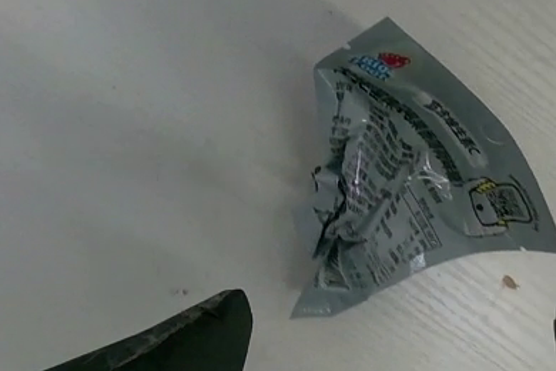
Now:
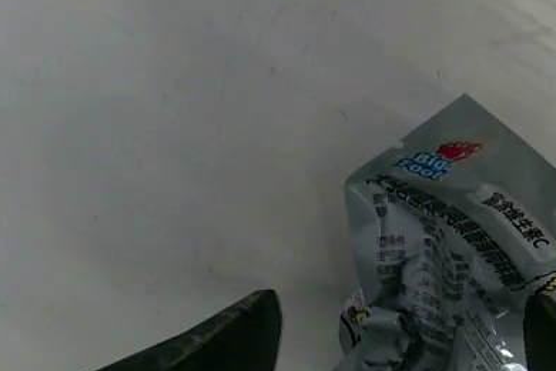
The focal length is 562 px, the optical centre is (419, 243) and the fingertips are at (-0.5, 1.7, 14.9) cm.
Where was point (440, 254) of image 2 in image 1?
[384, 140]
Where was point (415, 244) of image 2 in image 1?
[357, 127]
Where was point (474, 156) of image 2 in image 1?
[406, 67]
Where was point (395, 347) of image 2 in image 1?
[334, 202]
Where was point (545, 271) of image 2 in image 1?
[476, 176]
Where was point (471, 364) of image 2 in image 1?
[412, 237]
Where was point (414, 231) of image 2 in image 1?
[359, 117]
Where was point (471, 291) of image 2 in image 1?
[418, 178]
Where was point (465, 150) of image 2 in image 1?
[398, 61]
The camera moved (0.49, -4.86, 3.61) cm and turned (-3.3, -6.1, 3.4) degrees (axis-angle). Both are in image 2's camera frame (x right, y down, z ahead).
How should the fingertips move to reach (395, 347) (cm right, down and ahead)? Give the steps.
Same point in image 1: (334, 202)
Lens distortion: small
Corrected for the turn = (334, 202) rotated by (3.3, 6.1, -3.4) degrees = (391, 173)
Disparity in y = 173 - 347 = -174 px
Pixels from centre = 173 - 243 = -70 px
Depth = (focal length · move down - pixels from centre · move ahead) / disparity = (562 · (-4.86) - (-70) · 3.61) / (-174) = (-2731.32 - (-252.7)) / (-174) = -2478.62 / (-174) = 14.2 cm
Right of the camera = (x - centre x) · depth / focal length = (395 - 419) · 14.2 / 562 = -0.6 cm
Down from the camera = (y - centre y) · depth / focal length = (347 - 243) · 14.2 / 562 = 2.6 cm
Offset = (right, down, depth) - fingertips = (-0.6, 2.6, 14.2) - (-0.5, 1.7, 14.9) = (-0.1, 0.9, -0.7) cm
Would closing now pinch that exact spot? yes
